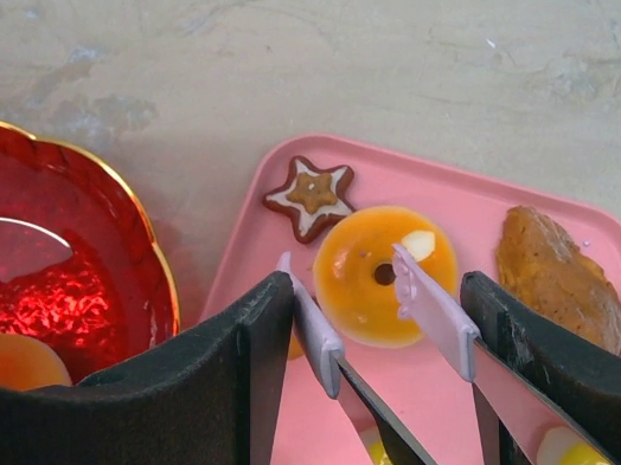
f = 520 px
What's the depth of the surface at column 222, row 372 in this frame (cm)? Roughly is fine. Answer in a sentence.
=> The image puts the surface at column 222, row 372 at a depth of 9 centimetres.
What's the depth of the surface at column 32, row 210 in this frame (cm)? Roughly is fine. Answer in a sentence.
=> The image puts the surface at column 32, row 210 at a depth of 29 centimetres.
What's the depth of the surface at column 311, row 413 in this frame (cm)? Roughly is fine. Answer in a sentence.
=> The image puts the surface at column 311, row 413 at a depth of 26 centimetres.
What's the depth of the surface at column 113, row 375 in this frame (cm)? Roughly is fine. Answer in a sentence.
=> The image puts the surface at column 113, row 375 at a depth of 8 centimetres.
